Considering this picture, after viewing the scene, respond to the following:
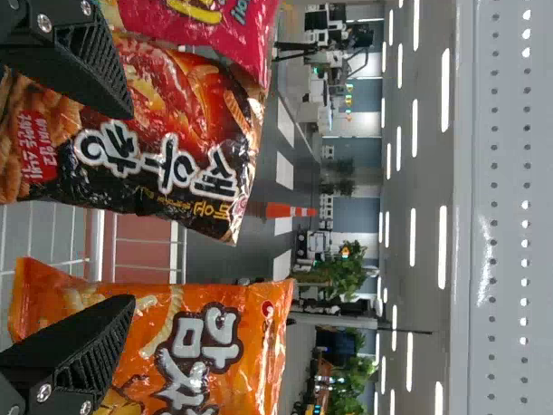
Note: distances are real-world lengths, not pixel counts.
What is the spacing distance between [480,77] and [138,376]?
1.202 feet

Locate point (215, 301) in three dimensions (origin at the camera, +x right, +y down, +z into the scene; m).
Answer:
(-0.052, 0.081, 0.309)

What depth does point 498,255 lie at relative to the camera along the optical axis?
288mm

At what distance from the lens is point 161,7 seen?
0.264 metres

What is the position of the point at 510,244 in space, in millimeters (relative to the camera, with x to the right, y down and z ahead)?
(189, 30, 287)

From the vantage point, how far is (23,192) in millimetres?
248

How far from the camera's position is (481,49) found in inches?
11.70

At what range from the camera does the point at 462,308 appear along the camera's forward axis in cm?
29.0

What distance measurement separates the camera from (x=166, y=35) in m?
0.273

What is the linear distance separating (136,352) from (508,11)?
1.355 ft

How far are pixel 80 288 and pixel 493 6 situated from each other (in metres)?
0.414

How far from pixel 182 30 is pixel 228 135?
8.9 cm

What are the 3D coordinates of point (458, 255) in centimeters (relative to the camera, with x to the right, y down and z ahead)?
(15.0, 3.9, 29.3)

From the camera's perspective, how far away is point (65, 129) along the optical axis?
251 millimetres

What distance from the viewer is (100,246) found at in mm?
375

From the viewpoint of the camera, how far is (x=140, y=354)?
27.5cm

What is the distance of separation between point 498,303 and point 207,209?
0.252 meters

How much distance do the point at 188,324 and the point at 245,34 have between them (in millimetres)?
245
